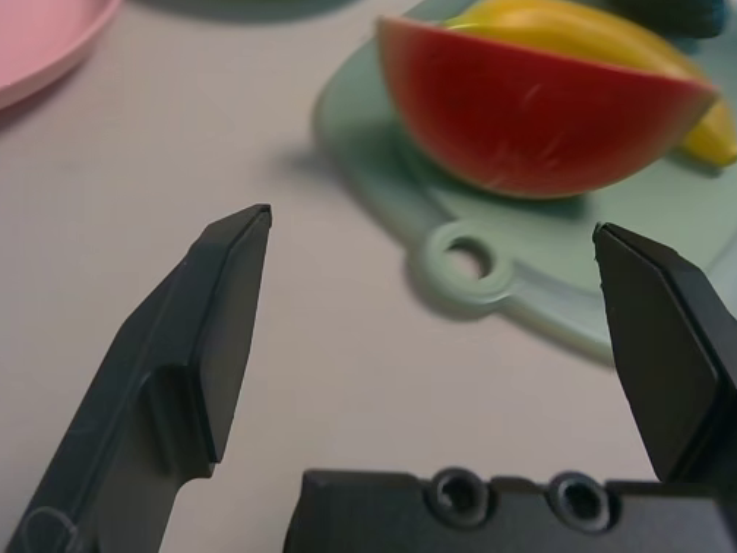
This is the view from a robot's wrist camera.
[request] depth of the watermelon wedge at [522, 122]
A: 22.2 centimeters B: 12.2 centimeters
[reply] A
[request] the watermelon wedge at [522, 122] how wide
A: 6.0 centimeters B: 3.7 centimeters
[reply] A
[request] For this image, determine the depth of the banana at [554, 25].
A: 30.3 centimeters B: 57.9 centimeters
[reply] A
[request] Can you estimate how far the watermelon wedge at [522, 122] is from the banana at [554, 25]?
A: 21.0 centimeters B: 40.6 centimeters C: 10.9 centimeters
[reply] C
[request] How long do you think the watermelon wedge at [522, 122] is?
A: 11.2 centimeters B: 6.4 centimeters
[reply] A
